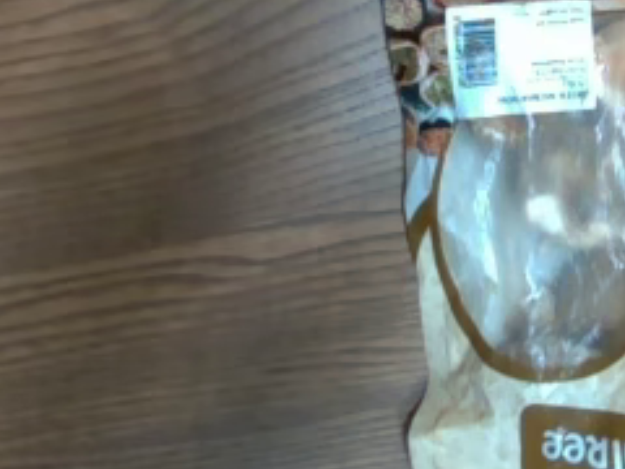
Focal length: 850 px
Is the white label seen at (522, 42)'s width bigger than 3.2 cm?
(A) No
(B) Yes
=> B
